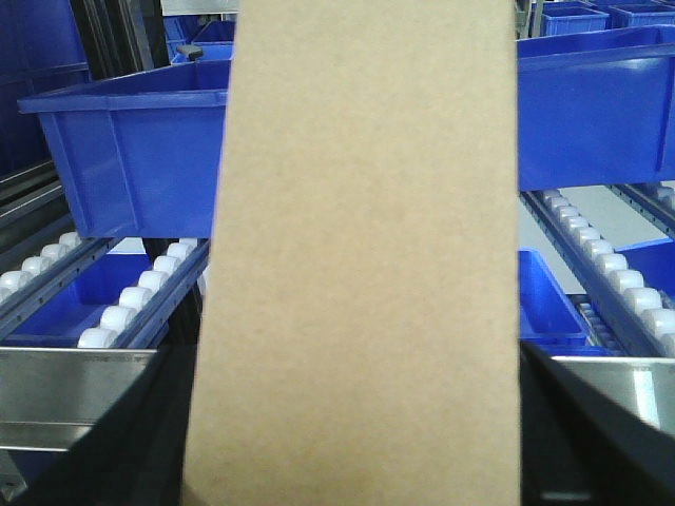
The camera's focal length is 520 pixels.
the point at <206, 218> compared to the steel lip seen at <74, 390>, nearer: the steel lip seen at <74, 390>
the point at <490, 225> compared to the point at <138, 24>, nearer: the point at <490, 225>
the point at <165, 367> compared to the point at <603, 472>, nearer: the point at <603, 472>
